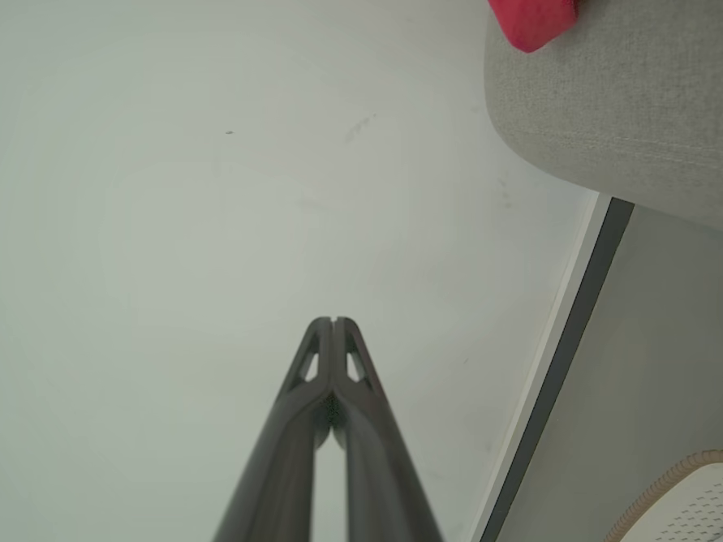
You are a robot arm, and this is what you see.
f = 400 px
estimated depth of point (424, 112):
536 millimeters
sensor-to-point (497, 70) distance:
357 millimeters
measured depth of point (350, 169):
548 millimeters
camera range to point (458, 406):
706 millimeters
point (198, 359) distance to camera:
616 millimeters
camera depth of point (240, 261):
571 millimeters
